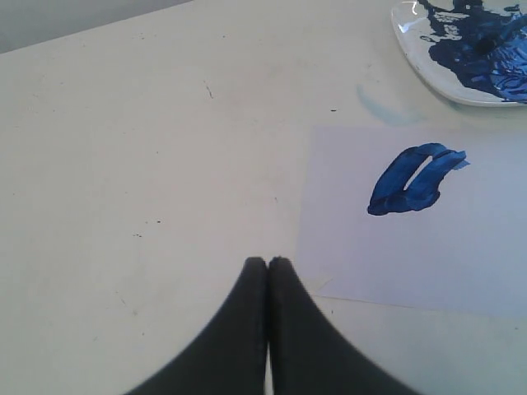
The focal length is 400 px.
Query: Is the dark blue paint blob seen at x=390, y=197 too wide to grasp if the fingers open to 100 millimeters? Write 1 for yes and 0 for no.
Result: 0
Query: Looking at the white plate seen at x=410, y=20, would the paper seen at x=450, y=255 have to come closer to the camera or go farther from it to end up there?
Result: farther
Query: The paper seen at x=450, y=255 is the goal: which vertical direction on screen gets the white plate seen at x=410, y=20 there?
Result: down
